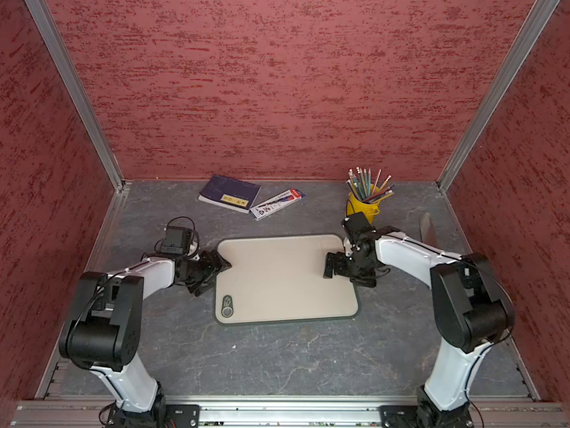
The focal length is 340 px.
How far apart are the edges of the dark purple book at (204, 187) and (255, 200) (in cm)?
18.9
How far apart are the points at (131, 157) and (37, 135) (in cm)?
37.1
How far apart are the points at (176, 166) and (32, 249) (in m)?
0.540
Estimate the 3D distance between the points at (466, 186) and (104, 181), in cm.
124.6
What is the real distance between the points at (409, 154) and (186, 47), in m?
0.792
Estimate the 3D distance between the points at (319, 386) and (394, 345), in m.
0.227
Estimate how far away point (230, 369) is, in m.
0.828
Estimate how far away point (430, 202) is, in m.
1.193
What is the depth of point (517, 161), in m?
0.914
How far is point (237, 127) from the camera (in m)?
1.095
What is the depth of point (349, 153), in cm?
117.6
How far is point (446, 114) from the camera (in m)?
1.056
